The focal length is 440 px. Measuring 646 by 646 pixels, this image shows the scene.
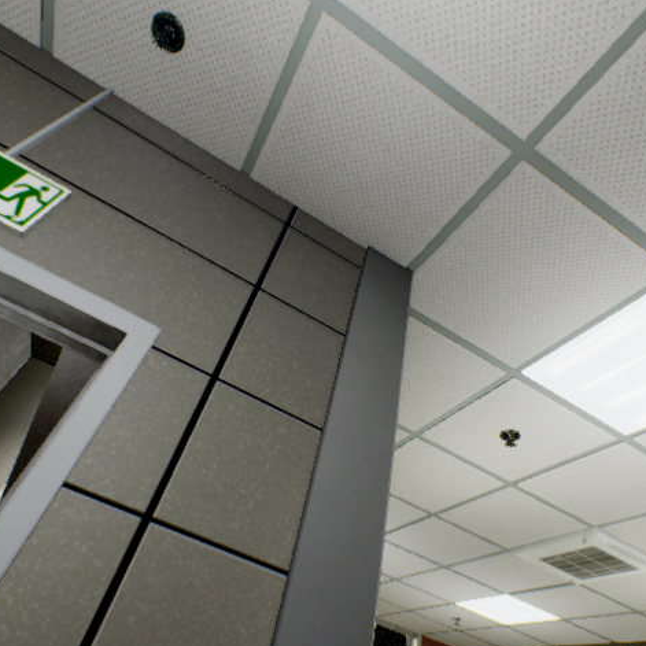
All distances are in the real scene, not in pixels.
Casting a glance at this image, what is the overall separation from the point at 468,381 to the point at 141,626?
2445mm

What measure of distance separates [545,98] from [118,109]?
1.83 metres

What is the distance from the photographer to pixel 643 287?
227 cm

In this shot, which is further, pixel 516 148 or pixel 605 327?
pixel 605 327

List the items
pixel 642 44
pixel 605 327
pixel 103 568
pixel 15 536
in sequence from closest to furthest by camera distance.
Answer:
pixel 15 536 → pixel 103 568 → pixel 642 44 → pixel 605 327

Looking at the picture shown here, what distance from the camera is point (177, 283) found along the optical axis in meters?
1.65

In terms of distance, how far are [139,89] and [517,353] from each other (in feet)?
8.09

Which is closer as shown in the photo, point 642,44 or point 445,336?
point 642,44

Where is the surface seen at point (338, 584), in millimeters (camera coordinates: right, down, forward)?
(44, 774, 1237)

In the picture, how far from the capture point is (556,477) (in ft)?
11.5

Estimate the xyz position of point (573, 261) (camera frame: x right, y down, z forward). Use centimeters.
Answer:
(124, -30, 224)

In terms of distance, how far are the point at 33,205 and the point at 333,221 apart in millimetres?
1345

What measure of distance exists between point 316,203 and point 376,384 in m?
1.03

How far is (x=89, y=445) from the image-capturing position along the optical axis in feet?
3.82

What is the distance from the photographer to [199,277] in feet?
5.64

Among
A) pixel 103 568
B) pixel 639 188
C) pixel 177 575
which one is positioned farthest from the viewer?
pixel 639 188

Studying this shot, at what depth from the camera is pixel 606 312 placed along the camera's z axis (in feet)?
7.89

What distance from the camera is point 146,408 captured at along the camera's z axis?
1305 mm

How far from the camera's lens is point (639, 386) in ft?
8.81

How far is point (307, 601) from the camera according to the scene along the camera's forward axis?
1.17 metres

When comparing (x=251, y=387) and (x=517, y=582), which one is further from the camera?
(x=517, y=582)

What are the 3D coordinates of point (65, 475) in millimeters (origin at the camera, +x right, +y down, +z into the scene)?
(-656, 388, 1071)

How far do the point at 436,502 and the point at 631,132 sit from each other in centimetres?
342
